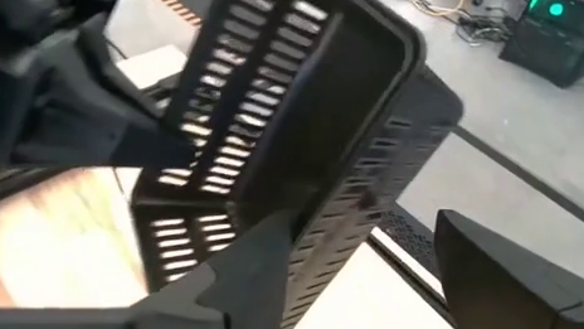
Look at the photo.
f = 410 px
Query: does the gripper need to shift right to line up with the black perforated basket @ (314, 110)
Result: no
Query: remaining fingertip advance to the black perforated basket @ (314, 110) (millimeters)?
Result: 103mm
